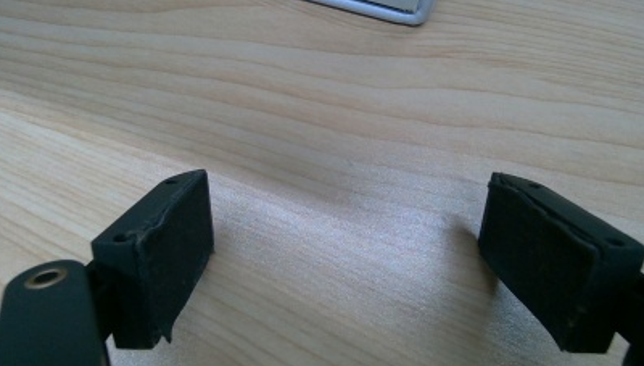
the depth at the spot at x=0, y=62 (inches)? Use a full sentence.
From where the picture was taken, the spot at x=0, y=62 is about 5.2 in away.
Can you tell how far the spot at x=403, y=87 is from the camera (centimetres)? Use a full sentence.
Seen from the camera, the spot at x=403, y=87 lies at a depth of 12.9 cm.
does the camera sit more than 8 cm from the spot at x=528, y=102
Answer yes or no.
Yes
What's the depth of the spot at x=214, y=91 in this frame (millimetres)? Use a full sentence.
From the viewpoint of this photo, the spot at x=214, y=91 is 128 mm away.
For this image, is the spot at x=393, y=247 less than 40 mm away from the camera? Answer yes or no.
No
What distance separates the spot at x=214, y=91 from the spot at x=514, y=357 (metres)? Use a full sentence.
The spot at x=214, y=91 and the spot at x=514, y=357 sit about 0.124 m from each other.
